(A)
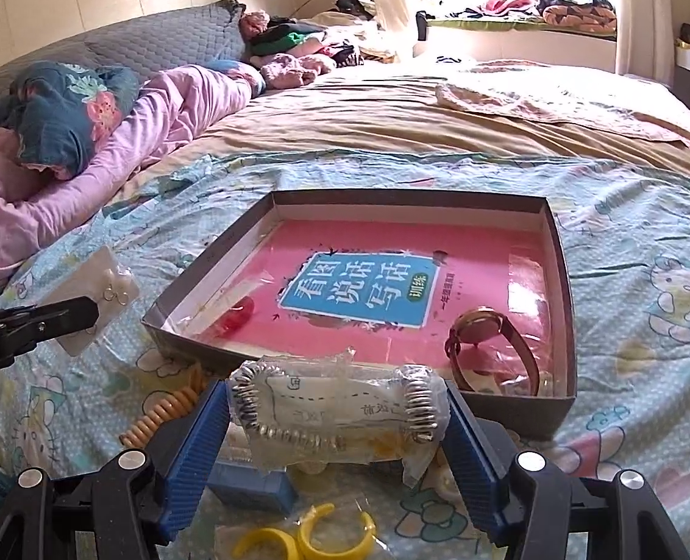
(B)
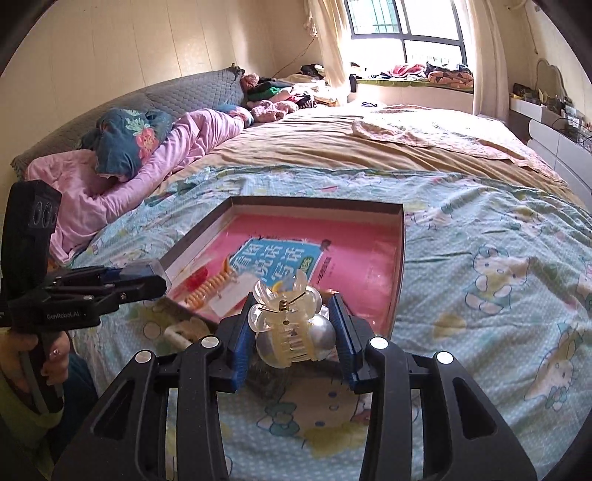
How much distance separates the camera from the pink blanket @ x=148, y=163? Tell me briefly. 0.695 meters or so.
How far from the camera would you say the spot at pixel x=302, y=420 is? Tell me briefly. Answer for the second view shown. 0.142 meters from the camera.
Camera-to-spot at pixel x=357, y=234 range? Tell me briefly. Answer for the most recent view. Approximately 0.312 meters.
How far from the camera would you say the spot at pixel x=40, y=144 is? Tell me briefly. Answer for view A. Roughly 0.464 meters.
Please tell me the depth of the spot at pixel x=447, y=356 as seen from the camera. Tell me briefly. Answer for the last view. Maybe 0.063 meters.
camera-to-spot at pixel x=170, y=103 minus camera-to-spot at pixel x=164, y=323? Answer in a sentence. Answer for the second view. It's 1.063 meters deeper.
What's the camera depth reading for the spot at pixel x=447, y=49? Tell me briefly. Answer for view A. Around 2.359 meters.
